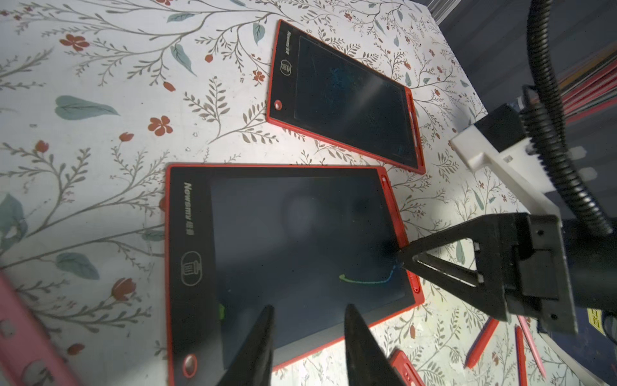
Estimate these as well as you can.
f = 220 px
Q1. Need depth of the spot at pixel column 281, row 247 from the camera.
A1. The depth is 17.6 cm.

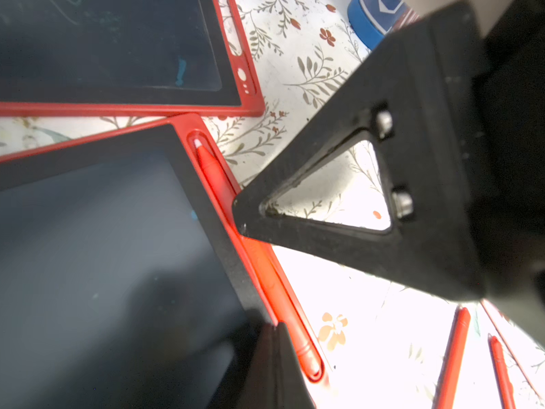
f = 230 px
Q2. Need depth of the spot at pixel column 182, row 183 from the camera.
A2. The depth is 10.6 cm.

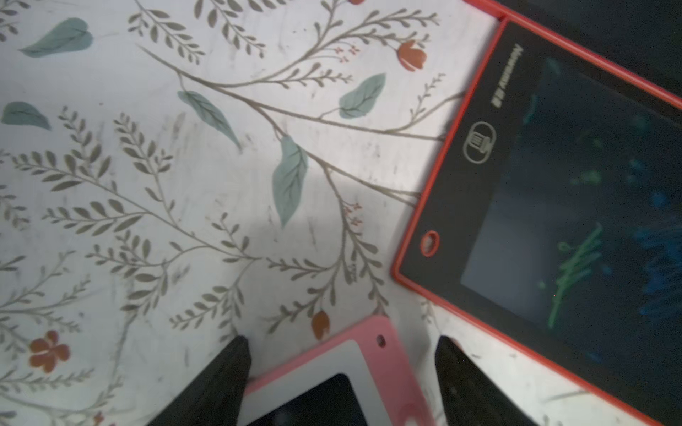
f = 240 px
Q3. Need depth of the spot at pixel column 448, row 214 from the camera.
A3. The depth is 10.7 cm.

